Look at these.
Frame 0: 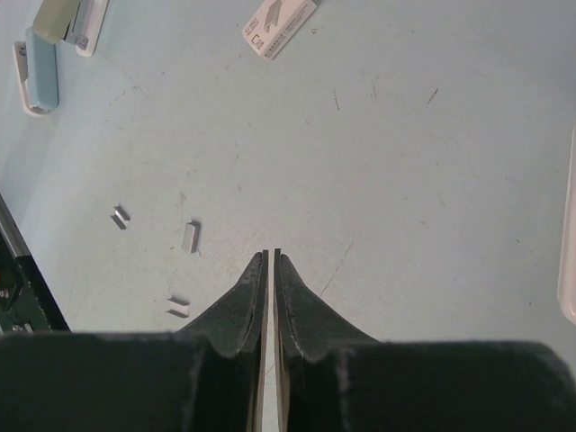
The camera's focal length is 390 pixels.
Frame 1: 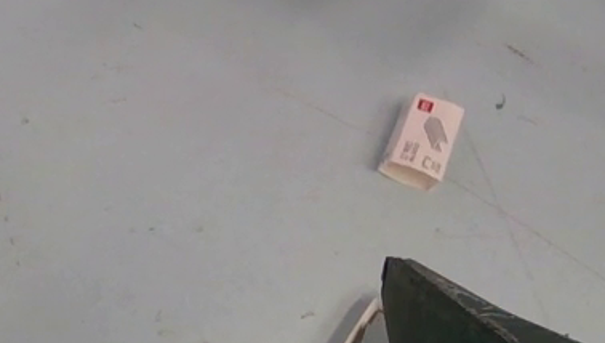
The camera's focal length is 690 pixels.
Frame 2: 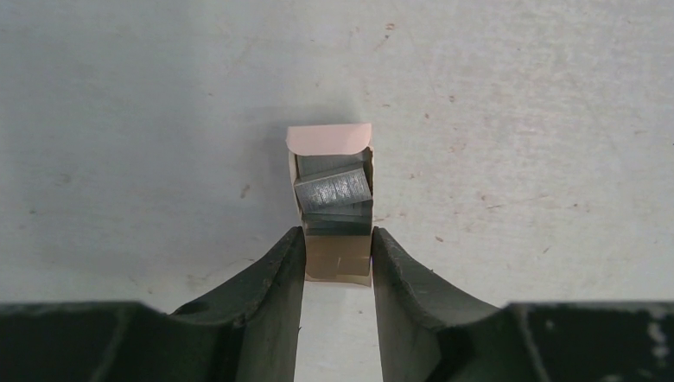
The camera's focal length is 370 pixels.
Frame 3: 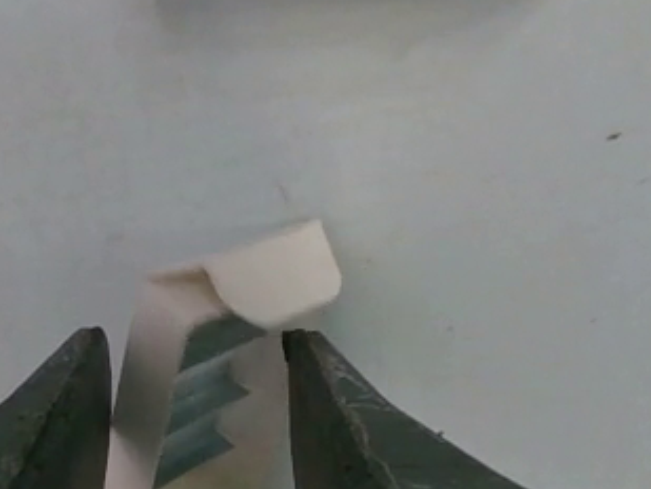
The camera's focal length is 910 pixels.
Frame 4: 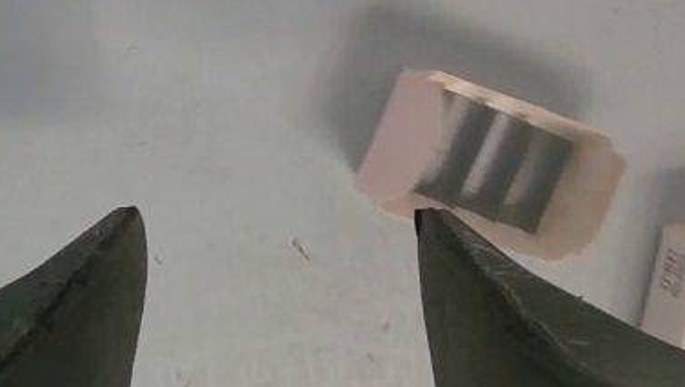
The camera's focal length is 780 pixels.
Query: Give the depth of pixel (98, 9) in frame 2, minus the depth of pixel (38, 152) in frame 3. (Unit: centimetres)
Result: -4.5 cm
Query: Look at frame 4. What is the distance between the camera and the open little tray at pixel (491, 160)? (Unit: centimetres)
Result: 19.9 cm
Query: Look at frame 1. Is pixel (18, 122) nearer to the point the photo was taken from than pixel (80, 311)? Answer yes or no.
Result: no
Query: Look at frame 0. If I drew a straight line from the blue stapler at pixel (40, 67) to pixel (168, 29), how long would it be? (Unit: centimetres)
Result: 21.6 cm
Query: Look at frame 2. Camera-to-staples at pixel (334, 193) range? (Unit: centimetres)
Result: 13.1 cm
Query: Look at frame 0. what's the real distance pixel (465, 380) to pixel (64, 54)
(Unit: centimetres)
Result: 57.9 cm
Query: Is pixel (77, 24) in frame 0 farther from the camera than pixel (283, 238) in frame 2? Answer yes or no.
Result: yes
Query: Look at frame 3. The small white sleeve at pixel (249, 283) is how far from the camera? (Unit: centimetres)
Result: 14.0 cm
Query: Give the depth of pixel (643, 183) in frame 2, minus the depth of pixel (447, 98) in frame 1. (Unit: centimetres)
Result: -30.4 cm
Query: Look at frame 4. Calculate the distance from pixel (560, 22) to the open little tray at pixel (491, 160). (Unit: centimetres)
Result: 3.8 cm
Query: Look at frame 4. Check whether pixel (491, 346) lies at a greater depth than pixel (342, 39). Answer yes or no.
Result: no
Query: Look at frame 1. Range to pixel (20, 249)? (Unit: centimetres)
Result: 36.3 cm
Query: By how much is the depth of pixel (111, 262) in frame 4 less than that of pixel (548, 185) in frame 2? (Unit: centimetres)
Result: 2.9 cm
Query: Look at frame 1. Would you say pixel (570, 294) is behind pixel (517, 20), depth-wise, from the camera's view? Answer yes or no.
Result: no
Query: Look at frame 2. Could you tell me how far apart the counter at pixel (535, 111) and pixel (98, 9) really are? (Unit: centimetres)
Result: 15.9 cm
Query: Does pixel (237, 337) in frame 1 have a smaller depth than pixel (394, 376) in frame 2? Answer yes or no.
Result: no
